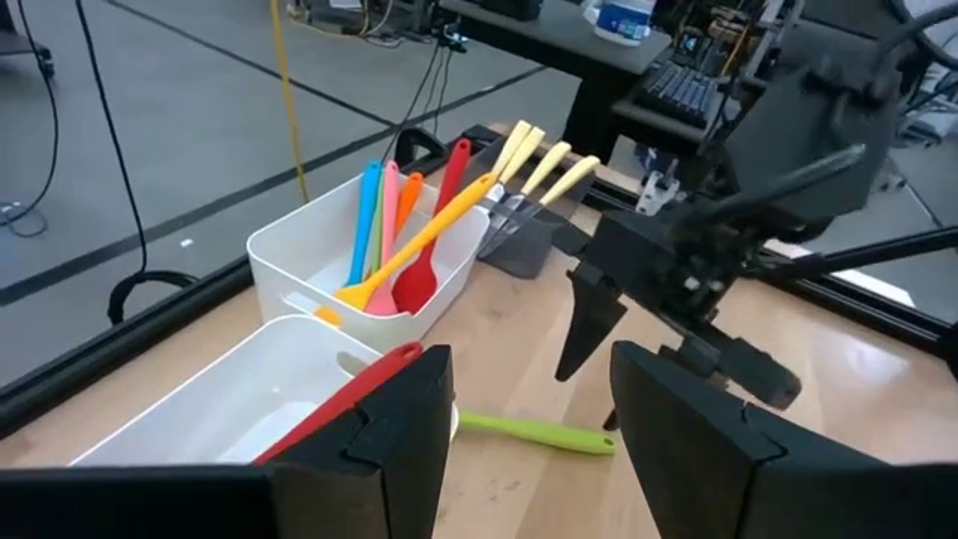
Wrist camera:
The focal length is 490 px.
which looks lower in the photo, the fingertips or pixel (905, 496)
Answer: pixel (905, 496)
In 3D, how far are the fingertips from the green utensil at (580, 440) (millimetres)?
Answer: ~305 millimetres
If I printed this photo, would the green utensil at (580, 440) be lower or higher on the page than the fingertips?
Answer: lower
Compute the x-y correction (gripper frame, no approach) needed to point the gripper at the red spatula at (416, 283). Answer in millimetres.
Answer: left by 73 millimetres, then down by 108 millimetres
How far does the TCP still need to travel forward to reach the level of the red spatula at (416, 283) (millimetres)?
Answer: ~326 millimetres
